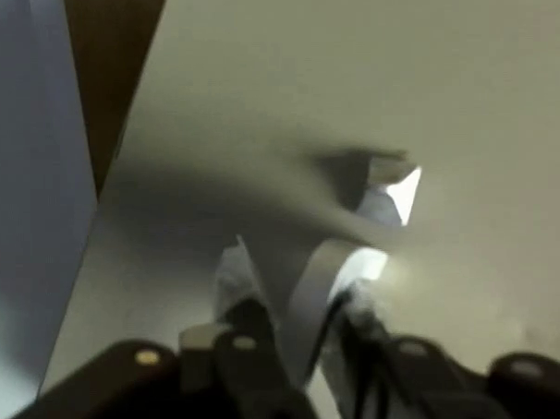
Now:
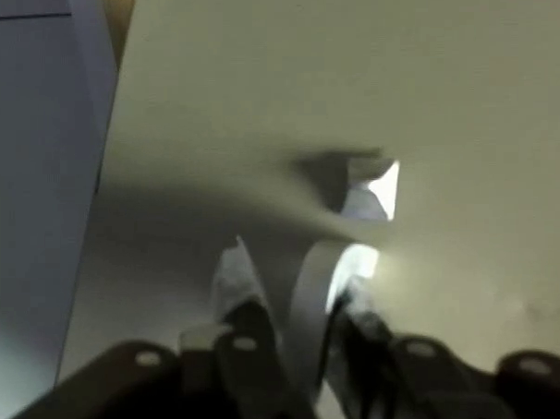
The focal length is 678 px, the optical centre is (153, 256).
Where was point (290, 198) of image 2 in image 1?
moved
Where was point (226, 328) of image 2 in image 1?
on the gripper
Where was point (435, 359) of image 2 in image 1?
on the gripper
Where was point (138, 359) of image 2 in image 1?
on the gripper
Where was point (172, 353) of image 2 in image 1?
on the gripper
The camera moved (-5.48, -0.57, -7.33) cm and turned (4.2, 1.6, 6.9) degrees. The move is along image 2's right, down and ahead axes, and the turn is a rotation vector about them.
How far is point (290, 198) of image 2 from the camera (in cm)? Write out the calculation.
Same point in image 1: it moved, so can't triangulate
Depth ≈ 18.2 cm
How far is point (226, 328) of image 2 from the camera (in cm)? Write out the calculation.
Same point in image 1: it moves with the camera, so can't triangulate
Depth ≈ 14.3 cm
